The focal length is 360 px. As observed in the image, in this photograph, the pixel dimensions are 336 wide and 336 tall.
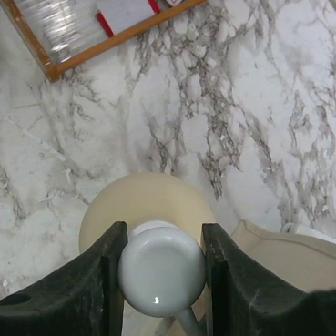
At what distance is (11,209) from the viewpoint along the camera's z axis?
452mm

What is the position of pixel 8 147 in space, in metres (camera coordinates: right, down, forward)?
(-0.199, -0.026, 0.457)

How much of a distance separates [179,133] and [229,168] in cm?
9.1

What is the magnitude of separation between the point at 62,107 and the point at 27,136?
5.9cm

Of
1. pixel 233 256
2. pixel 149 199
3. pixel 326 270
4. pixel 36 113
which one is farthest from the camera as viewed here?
pixel 36 113

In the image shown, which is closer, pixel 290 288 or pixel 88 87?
pixel 290 288

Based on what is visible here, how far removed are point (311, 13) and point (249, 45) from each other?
135 mm

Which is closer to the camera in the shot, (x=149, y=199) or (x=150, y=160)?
(x=149, y=199)

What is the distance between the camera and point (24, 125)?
18.28 inches

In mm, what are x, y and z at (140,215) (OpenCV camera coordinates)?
(-13, 23, 177)

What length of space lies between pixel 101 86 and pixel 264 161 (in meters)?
0.262

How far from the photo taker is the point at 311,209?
1.821ft

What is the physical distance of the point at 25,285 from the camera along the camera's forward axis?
0.447m

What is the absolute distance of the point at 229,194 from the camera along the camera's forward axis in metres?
0.524

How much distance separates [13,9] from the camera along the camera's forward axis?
1.417 feet

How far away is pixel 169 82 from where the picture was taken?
516 millimetres

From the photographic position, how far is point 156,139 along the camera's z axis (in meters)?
0.504

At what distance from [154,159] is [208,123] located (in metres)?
0.096

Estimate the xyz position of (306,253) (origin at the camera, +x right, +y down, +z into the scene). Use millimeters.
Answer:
(134, 83, 338)

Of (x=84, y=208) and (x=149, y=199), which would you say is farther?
(x=84, y=208)

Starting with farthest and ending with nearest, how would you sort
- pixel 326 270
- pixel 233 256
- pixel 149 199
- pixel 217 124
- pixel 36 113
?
pixel 217 124
pixel 36 113
pixel 326 270
pixel 149 199
pixel 233 256

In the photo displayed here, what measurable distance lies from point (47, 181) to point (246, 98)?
30.9 centimetres

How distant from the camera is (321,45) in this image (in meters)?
0.586
